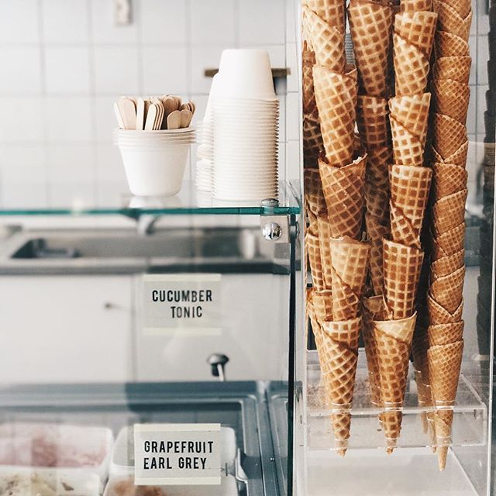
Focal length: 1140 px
Query: The metal sink at column 132, row 245 vs the waffle cone at column 394, row 370, which is nearer the lens?
Result: waffle cone
Query: How far away from the viewer does the white paper cup at column 155, row 168 sit? In feet, please. Leave out the unit.
Result: 4.4
Query: How far back from the lens is the stack of paper cups at column 245, row 127? In feet, please. Leave out the unit.
Result: 4.3
